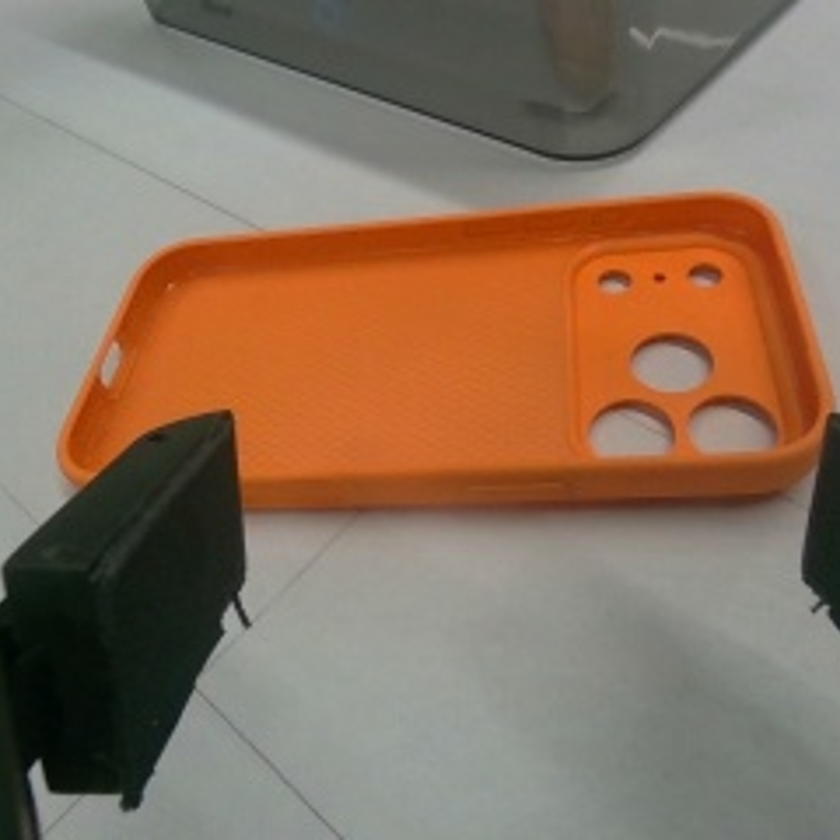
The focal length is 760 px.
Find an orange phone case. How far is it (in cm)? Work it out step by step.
Position in the image: (421, 355)
Endpoints: (96, 362), (814, 342)
Span in pixels = sqrt((814 - 96)^2 + (362 - 342)^2) = 718 px
Actual span: about 15.8 cm
Distance from the camera = focal length * actual span / span in pixels = 760 * 15.8 / 718 = 16.7 cm
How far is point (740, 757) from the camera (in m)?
0.11
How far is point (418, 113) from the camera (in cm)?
23.4
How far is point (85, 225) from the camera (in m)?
0.22
